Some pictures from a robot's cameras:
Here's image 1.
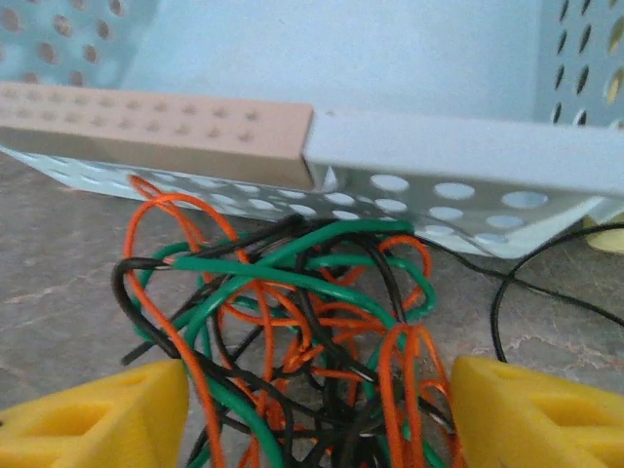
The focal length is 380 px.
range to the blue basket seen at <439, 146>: 59 millimetres.
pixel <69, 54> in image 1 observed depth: 162 millimetres.
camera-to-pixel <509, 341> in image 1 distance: 123 millimetres.
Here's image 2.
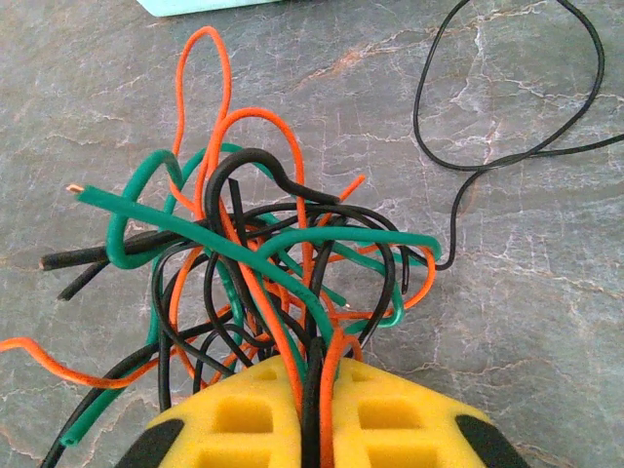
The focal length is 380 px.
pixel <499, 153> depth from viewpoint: 146 millimetres.
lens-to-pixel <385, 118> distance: 172 millimetres.
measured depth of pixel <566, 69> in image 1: 121 millimetres.
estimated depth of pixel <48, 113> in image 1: 77 millimetres.
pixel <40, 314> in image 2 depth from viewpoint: 229 millimetres.
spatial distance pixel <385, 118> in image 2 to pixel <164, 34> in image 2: 196 millimetres.
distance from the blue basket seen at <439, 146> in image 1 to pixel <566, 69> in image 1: 95 millimetres.
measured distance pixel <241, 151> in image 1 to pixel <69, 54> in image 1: 148 millimetres.
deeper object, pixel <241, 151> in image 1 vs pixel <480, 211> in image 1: Pixel <480, 211> in image 1.
